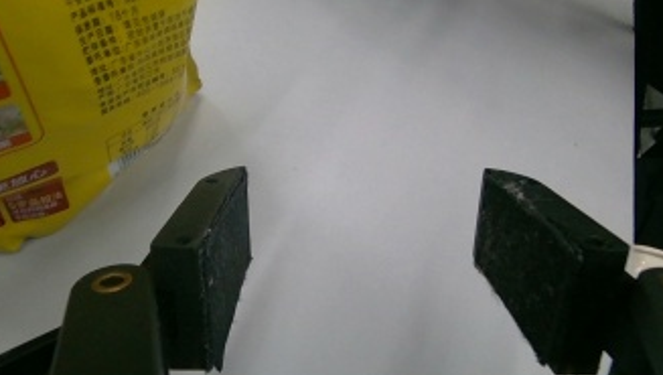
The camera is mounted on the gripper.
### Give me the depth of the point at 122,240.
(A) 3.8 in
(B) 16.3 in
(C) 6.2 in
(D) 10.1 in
C

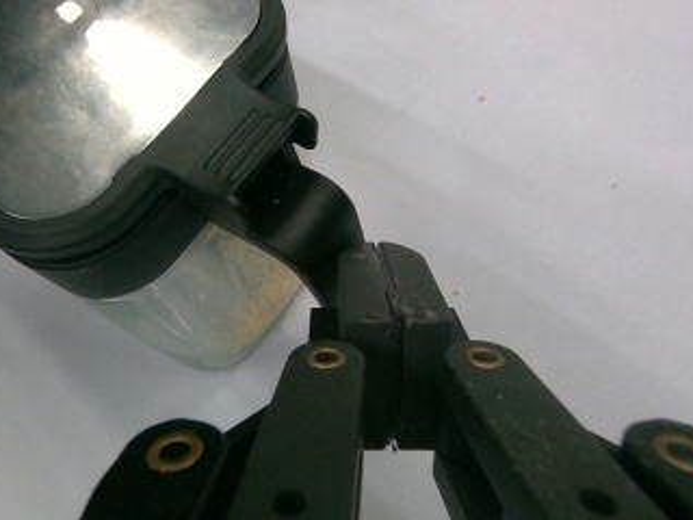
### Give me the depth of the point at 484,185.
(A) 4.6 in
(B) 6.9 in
B

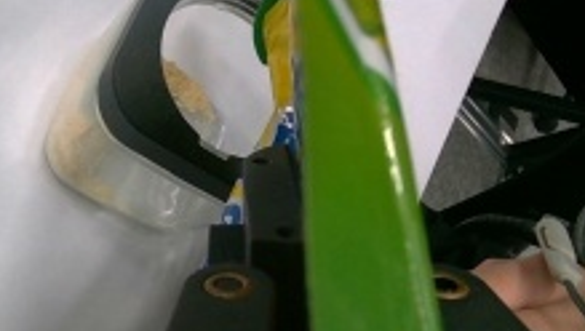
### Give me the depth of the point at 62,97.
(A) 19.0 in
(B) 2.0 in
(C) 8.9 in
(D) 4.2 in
C

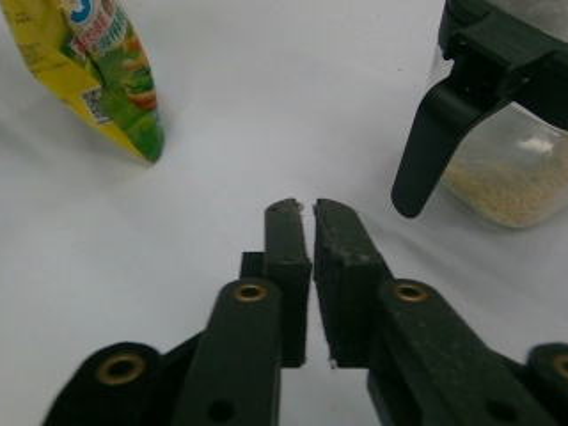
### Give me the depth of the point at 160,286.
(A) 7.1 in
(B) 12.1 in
A

